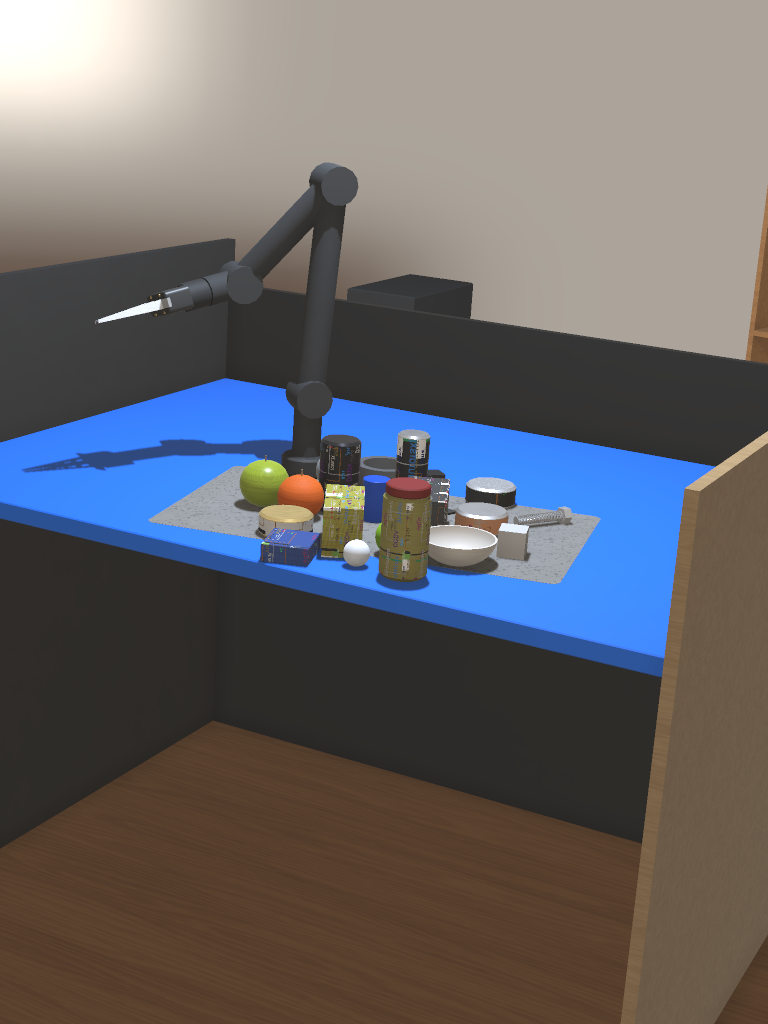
Relative to the camera, the bowl @ (460, 544) sits at a depth of 2.55 m.
The distance from the camera to the cylinder @ (374, 497) is 2.66 m.
Relative to the camera, the ball @ (356, 553) sits at a depth of 2.43 m.
The Euclidean distance from the ball @ (356, 553) to the point at (219, 899) measures 0.98 m.
In this image, the depth of the box @ (342, 518) is roughly 2.47 m.
Measured from the camera, the point at (223, 704) is 3.85 m away.
The distance from the camera to the point at (270, 681) comes out to 3.77 m.
